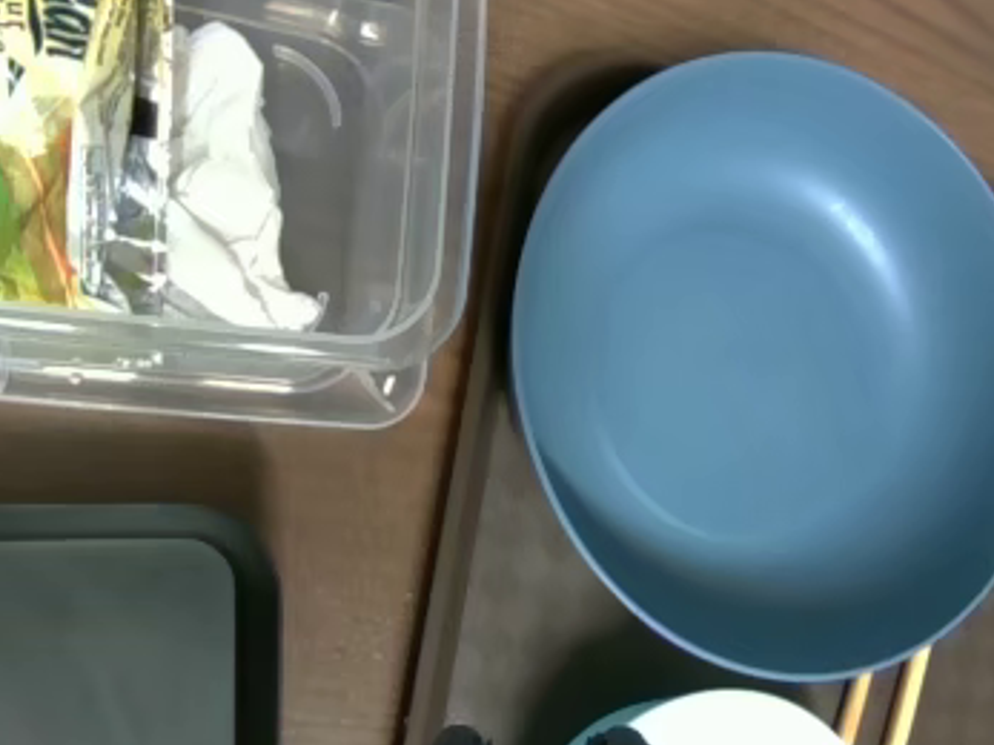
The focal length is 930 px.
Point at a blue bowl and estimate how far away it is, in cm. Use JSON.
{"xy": [783, 356], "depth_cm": 34.7}
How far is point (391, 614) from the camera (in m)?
0.296
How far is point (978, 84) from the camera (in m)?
0.397
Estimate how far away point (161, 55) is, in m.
0.237
